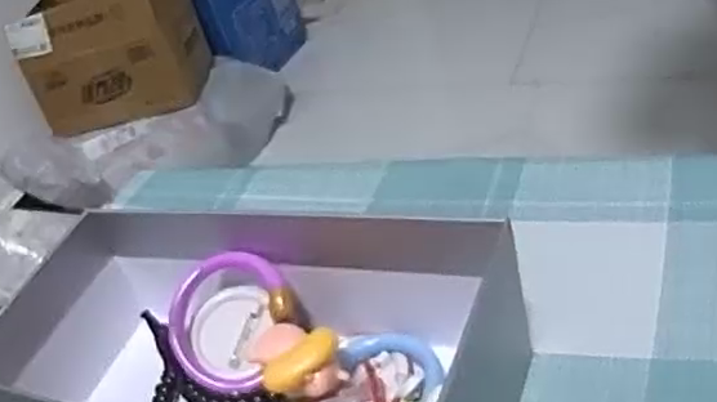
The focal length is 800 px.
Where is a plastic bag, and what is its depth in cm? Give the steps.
Position in the image: (239, 110)
Edge pixels: (31, 195), (287, 89)
Apparent size = sqrt((287 - 31)^2 + (195 - 89)^2) = 277 px
Real size: about 45.8 cm
Depth = focal length * real size / apparent size = 800 * 45.8 / 277 = 132.3 cm
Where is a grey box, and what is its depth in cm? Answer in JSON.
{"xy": [66, 365], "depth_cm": 31.1}
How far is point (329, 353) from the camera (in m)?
0.262
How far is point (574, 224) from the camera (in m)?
0.326
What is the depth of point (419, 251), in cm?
26.6
